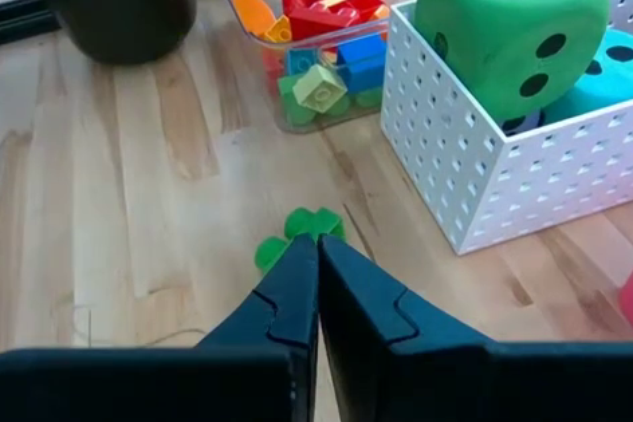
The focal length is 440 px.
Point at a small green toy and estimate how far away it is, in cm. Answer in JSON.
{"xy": [318, 223], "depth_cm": 31.2}
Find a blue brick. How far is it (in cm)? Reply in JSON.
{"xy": [360, 52], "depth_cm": 36.7}
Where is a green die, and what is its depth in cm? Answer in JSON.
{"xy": [512, 6], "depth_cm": 22.1}
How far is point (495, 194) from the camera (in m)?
0.259
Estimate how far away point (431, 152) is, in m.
0.309
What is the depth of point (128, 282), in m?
0.335
